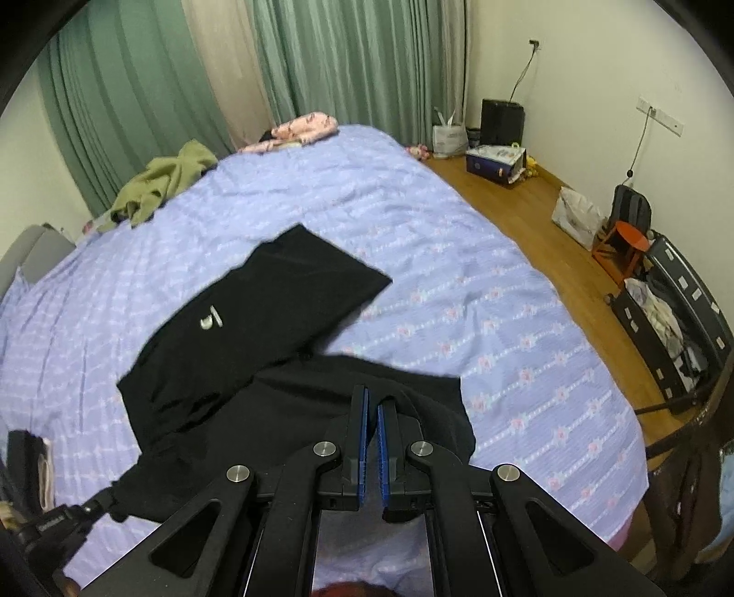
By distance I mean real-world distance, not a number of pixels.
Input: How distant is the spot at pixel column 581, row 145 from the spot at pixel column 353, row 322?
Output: 201.9 cm
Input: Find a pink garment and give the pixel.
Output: column 298, row 131
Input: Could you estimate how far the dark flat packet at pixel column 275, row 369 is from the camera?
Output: I can't tell, because I don't see any dark flat packet.
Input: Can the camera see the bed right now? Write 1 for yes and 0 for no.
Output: 1
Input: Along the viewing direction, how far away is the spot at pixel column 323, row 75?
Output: 135.4 cm
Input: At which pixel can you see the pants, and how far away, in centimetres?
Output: column 275, row 331, 40.8 cm
